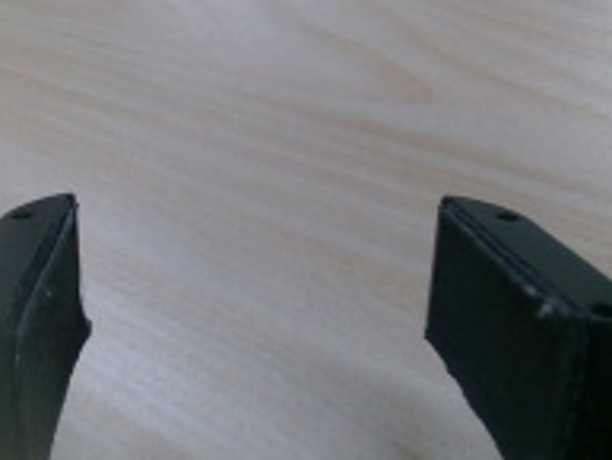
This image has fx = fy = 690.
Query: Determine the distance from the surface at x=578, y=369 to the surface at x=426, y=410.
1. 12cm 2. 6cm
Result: 2
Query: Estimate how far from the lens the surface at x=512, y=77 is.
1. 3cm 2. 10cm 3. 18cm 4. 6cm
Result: 3
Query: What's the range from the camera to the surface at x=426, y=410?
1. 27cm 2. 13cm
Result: 2
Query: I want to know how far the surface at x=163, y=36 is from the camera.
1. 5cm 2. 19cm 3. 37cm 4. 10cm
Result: 2
